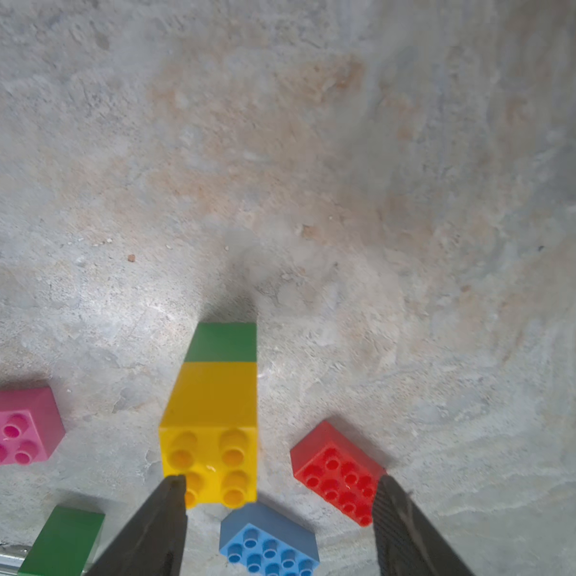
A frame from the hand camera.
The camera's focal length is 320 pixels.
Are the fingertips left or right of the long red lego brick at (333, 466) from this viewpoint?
left
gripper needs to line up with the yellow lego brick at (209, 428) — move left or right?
left
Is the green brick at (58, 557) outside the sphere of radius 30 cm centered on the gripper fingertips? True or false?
False.
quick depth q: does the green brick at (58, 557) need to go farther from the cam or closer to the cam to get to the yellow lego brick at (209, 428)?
closer
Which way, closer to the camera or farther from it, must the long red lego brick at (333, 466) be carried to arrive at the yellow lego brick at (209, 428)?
closer
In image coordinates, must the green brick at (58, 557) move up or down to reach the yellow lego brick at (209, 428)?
up
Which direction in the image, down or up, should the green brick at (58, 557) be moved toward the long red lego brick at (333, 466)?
up
